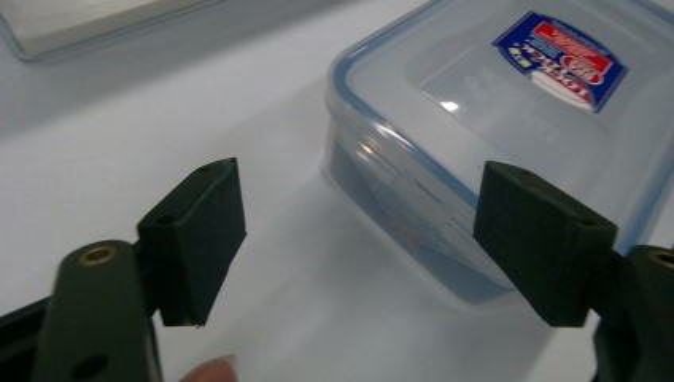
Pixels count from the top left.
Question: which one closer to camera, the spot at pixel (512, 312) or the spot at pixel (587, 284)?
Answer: The spot at pixel (587, 284).

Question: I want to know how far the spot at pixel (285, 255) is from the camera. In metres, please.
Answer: About 0.161 metres.

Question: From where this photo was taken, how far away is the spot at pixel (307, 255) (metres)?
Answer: About 0.163 metres.

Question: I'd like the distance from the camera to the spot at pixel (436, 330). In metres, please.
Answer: About 0.156 metres.

